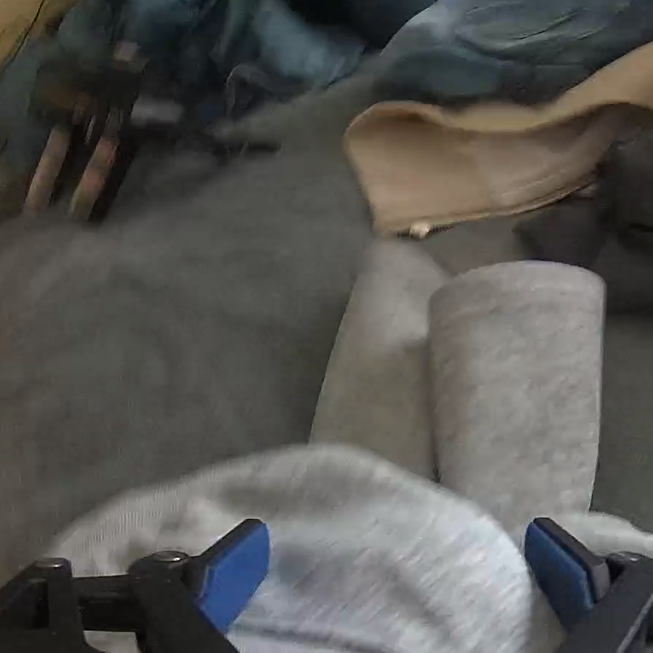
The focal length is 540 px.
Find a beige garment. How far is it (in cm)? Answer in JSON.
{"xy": [427, 164], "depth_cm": 39.4}
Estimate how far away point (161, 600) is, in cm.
7.5
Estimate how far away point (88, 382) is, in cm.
31.5
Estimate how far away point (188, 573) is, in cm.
9.0
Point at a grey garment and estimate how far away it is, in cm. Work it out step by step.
Location: (516, 332)
Endpoints: (433, 398), (599, 398)
Span in pixels = 599 − 433 = 166 px
Physical span ≈ 6.9 cm
Depth = focal length × physical span ÷ span in pixels = 540 × 6.9 ÷ 166 = 22.4 cm
